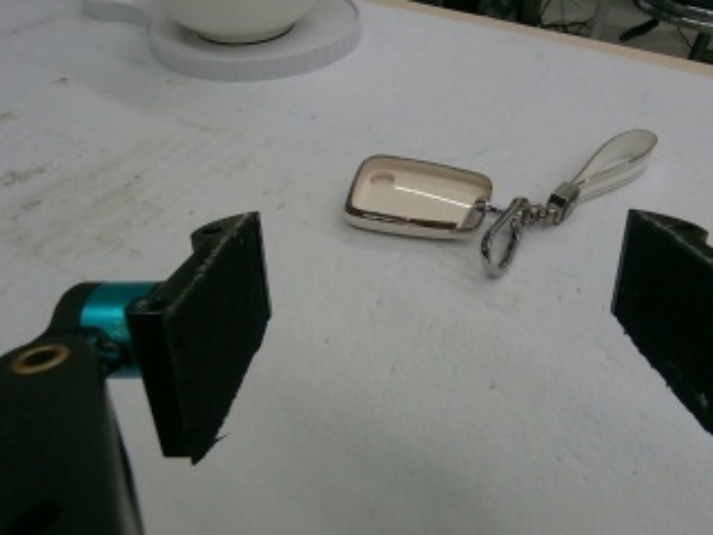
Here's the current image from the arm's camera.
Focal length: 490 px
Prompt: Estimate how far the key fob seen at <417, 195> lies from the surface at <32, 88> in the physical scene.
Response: 29.3 cm.

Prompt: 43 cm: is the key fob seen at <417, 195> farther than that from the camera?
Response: No.

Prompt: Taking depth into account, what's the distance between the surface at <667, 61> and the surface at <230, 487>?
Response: 43.4 cm.

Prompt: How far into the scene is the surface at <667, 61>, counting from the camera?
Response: 37.1 cm.

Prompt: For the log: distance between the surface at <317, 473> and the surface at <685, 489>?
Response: 11.8 cm.

